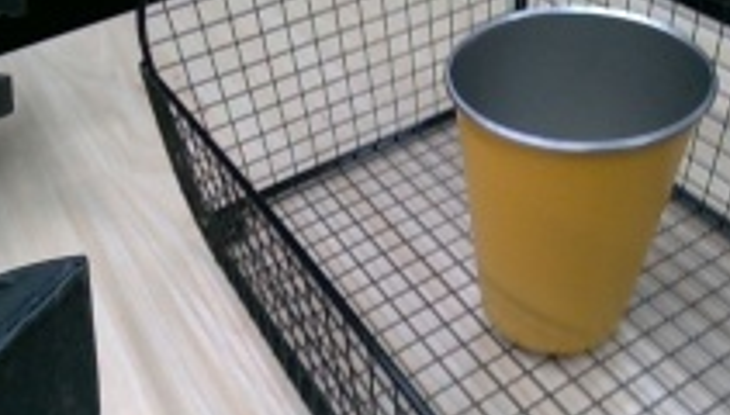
Question: How far does pixel [631, 406] lie from the point of view of this shot?
Answer: 11.0 inches

Question: State how much farther from the camera pixel [236, 264] is than pixel [437, 385].
Answer: 2.3 inches

Question: How far away from the viewer does pixel [551, 389] sit?
Answer: 11.4 inches

